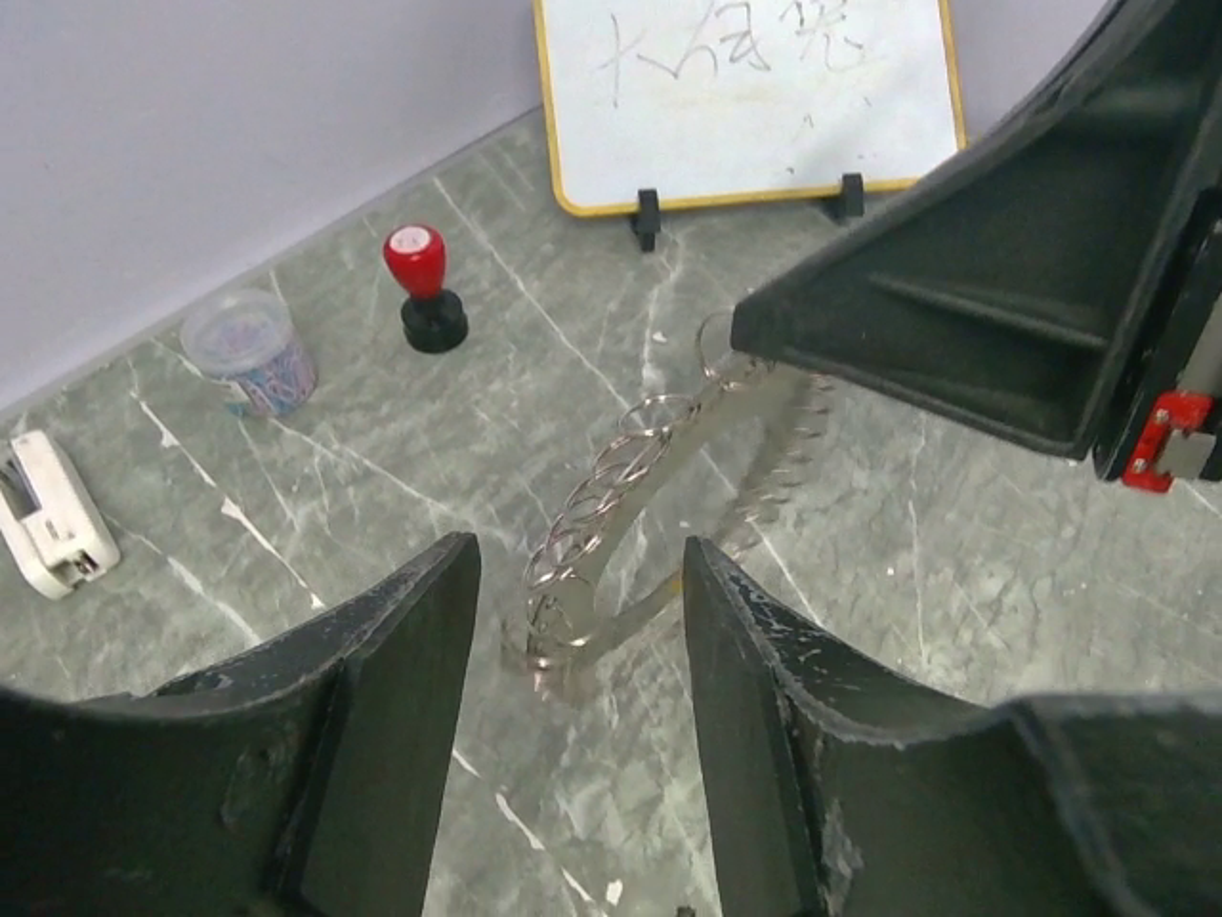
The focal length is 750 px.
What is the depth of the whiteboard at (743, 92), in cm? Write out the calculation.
Physical size ≈ 29.8 cm
Edges: (545, 109), (956, 75)
Size in pixels = √((956 − 545)² + (109 − 75)²) = 412 px
Depth = focal length × physical size ÷ size in pixels = 750 × 29.8 ÷ 412 = 54.2 cm
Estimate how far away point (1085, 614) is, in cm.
36.6
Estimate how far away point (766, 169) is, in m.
0.528
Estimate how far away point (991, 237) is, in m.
0.145
